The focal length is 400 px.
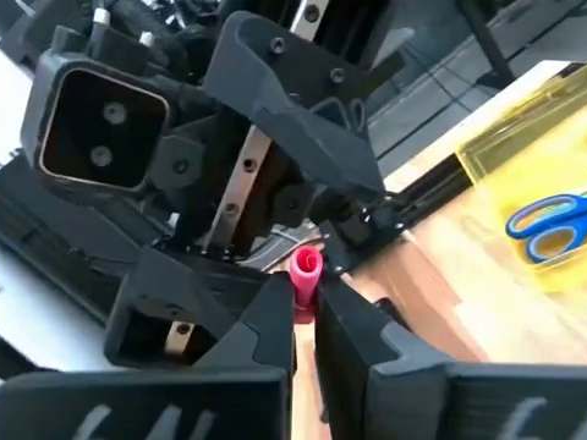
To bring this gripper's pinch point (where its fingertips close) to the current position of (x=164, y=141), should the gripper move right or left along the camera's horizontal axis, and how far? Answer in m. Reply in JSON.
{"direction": "left", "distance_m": 0.053}

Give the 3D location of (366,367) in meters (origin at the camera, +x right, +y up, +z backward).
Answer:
(0.011, -0.022, -0.060)

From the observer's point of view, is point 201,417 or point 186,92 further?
point 186,92

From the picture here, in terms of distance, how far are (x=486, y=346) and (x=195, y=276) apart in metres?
0.327

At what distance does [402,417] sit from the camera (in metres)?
0.047

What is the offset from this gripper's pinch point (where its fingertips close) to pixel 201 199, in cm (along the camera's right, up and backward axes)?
(-4.2, 2.7, -5.3)

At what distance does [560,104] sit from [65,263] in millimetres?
708

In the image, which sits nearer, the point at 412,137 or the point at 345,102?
the point at 345,102

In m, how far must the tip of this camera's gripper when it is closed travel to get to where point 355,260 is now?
0.488

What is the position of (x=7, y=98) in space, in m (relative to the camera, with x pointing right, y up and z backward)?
(-2.143, 0.914, -2.816)

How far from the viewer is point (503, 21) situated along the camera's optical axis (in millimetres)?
3153

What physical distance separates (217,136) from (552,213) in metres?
0.394

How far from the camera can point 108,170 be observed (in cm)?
14.6

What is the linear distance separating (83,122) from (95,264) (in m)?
0.496

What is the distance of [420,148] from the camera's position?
262.9 centimetres

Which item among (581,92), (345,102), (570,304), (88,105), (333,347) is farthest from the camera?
(581,92)

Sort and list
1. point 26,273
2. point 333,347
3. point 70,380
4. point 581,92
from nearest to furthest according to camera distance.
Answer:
point 70,380
point 333,347
point 581,92
point 26,273

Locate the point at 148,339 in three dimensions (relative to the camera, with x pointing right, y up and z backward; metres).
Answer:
(-0.063, -0.052, -0.169)

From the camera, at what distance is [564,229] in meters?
0.404

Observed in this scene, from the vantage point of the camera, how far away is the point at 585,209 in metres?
0.396

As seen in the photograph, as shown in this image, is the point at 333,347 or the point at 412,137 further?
the point at 412,137

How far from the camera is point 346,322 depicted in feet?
0.245

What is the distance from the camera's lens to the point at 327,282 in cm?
9.7

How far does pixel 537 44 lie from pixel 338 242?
281.4 cm

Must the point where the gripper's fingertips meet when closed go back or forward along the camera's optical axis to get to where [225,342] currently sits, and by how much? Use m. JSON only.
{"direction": "back", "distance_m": 0.044}

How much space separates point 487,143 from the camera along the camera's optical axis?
0.562m

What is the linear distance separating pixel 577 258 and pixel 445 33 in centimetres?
330.7
